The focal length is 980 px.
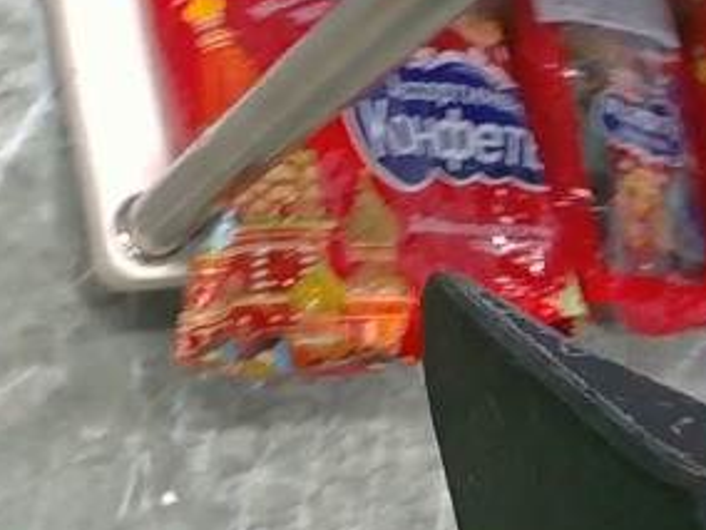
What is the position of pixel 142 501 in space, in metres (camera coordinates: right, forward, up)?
(-0.089, 0.411, -0.099)

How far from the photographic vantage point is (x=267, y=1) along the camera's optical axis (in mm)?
385

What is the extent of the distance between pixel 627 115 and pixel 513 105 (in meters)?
0.066

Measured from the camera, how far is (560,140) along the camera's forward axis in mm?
459

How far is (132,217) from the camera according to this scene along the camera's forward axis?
36.7 centimetres

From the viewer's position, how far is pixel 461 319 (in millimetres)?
134

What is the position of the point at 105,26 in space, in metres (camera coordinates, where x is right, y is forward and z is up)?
(-0.105, 0.397, 0.101)

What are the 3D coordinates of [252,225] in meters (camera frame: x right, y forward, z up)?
(-0.037, 0.354, 0.015)

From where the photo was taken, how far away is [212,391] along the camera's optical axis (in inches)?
17.53

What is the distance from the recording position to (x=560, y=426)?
10.1 centimetres

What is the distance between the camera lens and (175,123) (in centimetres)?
38.8

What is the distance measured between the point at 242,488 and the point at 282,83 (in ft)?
0.723

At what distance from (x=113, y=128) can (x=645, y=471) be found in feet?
1.085

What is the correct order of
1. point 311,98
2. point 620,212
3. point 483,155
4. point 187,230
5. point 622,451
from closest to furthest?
point 622,451 → point 311,98 → point 187,230 → point 483,155 → point 620,212

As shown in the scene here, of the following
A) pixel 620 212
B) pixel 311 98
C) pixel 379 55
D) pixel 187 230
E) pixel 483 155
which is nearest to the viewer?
pixel 379 55

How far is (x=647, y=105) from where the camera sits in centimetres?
49.4

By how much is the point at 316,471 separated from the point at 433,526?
2.65 inches

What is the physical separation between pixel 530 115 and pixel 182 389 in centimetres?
20.1

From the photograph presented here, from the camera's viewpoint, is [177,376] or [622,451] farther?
[177,376]

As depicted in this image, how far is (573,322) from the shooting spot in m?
0.445

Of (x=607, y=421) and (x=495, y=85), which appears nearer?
(x=607, y=421)

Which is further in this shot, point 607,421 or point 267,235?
point 267,235

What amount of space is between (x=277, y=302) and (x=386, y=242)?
0.052 m
